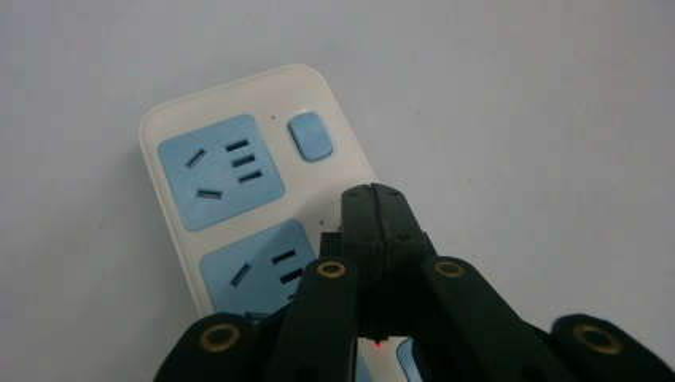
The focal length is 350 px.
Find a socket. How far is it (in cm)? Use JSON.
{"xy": [220, 169], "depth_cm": 11.8}
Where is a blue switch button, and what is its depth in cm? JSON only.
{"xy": [309, 136], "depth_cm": 12.5}
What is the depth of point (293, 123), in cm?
12.6
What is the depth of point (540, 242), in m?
0.157
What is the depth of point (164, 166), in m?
0.115
